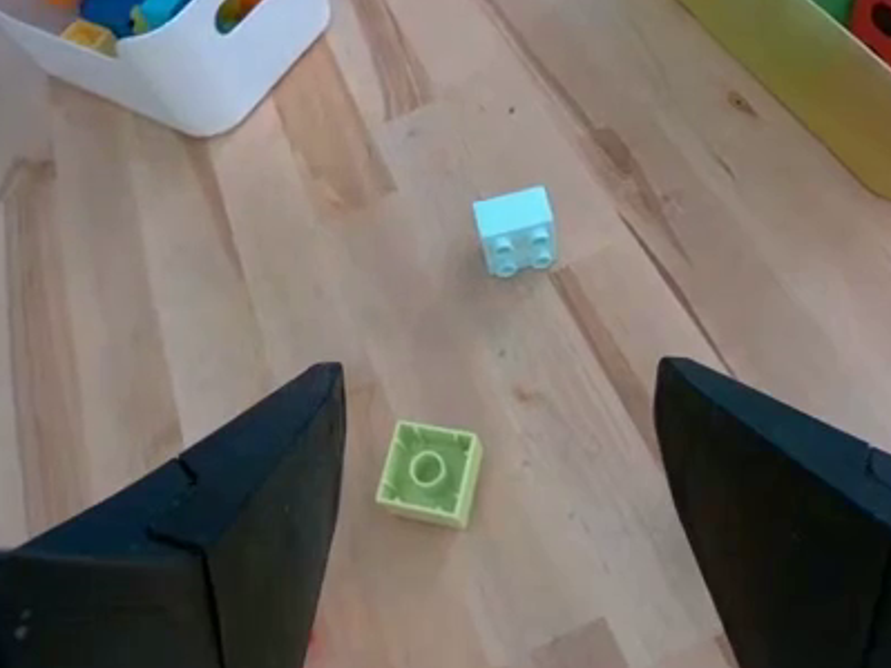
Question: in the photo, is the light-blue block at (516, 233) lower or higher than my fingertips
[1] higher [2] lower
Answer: 1

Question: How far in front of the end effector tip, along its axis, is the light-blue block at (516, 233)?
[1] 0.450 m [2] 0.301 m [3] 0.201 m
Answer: 3

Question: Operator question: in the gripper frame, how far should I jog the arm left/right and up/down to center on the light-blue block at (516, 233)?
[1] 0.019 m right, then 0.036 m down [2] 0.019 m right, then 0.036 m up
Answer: 1

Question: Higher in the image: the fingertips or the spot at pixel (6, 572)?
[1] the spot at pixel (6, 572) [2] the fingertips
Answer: 2

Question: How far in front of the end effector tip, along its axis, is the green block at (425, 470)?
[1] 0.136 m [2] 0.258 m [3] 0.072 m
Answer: 1

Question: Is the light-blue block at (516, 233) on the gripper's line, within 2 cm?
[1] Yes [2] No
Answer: 2

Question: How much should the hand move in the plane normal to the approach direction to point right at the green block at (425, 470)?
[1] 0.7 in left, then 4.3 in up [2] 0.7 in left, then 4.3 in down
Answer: 2

